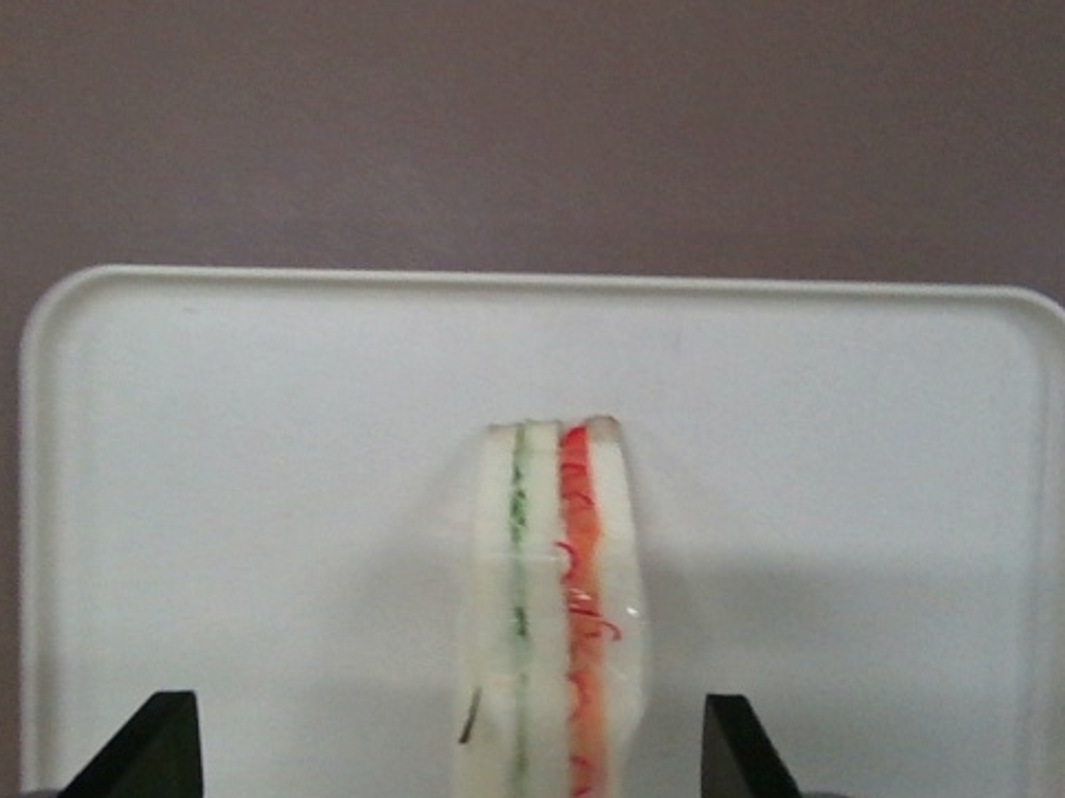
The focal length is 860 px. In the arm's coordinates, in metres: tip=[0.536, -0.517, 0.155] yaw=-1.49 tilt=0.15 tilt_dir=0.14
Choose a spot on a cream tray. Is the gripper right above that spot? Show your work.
Cream tray: at (230, 468)
Spot straight below the gripper: (477, 626)
Offset right in the picture ≈ -0.095 m
Offset up in the picture ≈ 0.038 m
Picture right, in the arm's axes = (cos(yaw), sin(yaw)) = (cos(-1.49), sin(-1.49)) = (0.081, -0.997)
Picture up, in the arm's axes = (-sin(yaw), cos(yaw)) = (0.997, 0.081)
Move = offset right × picture right + offset up × picture up = -0.095 × (0.081, -0.997) + 0.038 × (0.997, 0.081) = (0.030, 0.098) m
Goal = tip + move = (0.536, -0.517) + (0.030, 0.098) = (0.566, -0.419) m
Distance to move = √(0.030² + 0.098²) = 0.102 m
Lined up (within 0.02 m)? 0.102 ≥ 0.02, so no
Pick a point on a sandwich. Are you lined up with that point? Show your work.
Sandwich: at (554, 653)
Spot straight below the gripper: (477, 626)
Offset right in the picture ≈ 0.021 m
Offset up in the picture ≈ -0.007 m
Picture right, in the arm's axes = (cos(yaw), sin(yaw)) = (cos(-1.49), sin(-1.49)) = (0.081, -0.997)
Picture up, in the arm's axes = (-sin(yaw), cos(yaw)) = (0.997, 0.081)
Move = offset right × picture right + offset up × picture up = 0.021 × (0.081, -0.997) + (-0.007) × (0.997, 0.081) = (-0.005, -0.022) m
Goal = tip + move = (0.536, -0.517) + (-0.005, -0.022) = (0.531, -0.539) m
Distance to move = √((-0.005)² + (-0.022)²) = 0.023 m
Lined up (within 0.02 m)? 0.023 ≥ 0.02, so no
